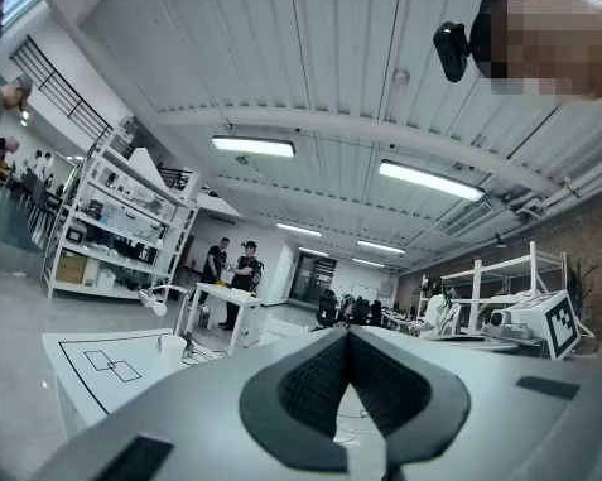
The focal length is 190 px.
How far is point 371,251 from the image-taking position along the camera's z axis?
4.444m

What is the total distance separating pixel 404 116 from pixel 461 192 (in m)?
1.033

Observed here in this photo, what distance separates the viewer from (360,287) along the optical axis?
4.751 m

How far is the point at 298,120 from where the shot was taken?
184.1cm

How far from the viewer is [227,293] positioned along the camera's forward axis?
2611 millimetres

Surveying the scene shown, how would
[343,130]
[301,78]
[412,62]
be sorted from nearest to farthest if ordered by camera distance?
[412,62] → [301,78] → [343,130]

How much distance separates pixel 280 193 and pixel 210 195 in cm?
281.1

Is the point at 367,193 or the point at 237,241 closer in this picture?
the point at 367,193

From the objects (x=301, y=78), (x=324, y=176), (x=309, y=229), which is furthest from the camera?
(x=309, y=229)

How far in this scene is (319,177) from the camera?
3100mm

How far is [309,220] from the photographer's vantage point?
4.786m

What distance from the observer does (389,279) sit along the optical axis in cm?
456.7

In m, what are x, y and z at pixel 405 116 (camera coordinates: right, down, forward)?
(0.972, -1.216, 1.451)

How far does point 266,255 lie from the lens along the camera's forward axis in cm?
496.4

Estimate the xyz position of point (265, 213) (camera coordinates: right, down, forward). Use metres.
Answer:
(-0.948, -0.697, 5.114)

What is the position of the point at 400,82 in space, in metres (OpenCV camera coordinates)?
(0.766, -1.322, 1.142)

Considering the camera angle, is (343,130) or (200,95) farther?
(200,95)

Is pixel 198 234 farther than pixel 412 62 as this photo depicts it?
Yes

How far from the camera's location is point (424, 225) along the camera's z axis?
3.152m

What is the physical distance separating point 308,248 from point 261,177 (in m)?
2.131

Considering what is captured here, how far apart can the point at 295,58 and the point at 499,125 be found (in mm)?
1977

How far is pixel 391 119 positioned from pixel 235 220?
15.730 feet

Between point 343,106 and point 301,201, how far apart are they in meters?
2.314
